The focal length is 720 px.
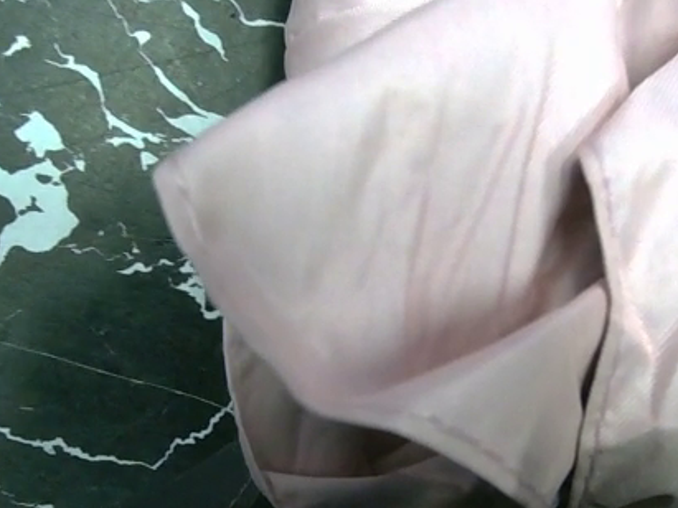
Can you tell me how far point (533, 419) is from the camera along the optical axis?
0.259 feet

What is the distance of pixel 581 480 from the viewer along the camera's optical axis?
3.17 inches

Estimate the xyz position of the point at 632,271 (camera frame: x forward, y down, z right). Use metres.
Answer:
(0.081, 0.002, 0.035)

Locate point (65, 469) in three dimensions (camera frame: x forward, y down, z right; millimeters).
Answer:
(141, 42, -52)

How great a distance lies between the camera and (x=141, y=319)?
143 millimetres

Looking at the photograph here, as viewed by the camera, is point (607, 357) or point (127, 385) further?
point (127, 385)

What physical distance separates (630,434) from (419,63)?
51mm

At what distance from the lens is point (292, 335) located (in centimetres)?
8.5

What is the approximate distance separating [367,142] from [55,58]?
78 mm

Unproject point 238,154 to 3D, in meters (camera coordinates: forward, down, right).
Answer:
(0.085, -0.011, -0.011)

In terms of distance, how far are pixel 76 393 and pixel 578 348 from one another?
0.100 metres

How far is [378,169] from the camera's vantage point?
87 millimetres

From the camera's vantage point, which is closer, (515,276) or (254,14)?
(515,276)

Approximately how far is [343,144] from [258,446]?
4.1cm

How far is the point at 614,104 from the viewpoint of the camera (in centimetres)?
9.1

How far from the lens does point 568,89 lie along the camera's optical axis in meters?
0.089

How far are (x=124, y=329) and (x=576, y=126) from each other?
94mm

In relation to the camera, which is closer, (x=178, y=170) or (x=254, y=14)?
(x=178, y=170)

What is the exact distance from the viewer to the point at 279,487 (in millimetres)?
93

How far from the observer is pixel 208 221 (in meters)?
0.084

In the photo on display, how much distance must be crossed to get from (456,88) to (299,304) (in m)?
0.032
